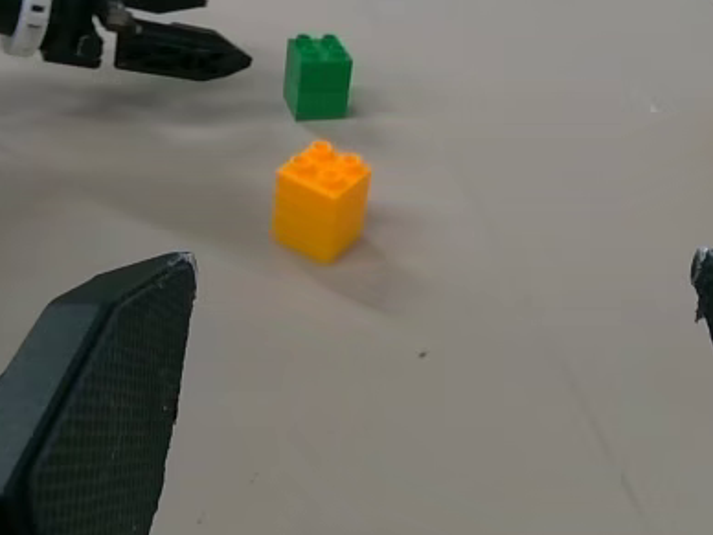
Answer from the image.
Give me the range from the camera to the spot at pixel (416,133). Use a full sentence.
From where the picture was taken, the spot at pixel (416,133) is about 43.8 cm away.
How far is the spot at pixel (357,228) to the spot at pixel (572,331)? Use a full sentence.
The direct distance between the spot at pixel (357,228) and the spot at pixel (572,331) works out to 11.0 cm.
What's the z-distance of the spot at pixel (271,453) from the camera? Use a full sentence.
As far as I can tell, the spot at pixel (271,453) is 25.7 cm from the camera.
